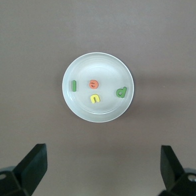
### Figure out the distance from the fingertips to the beige plate near (98,65).
0.396 m

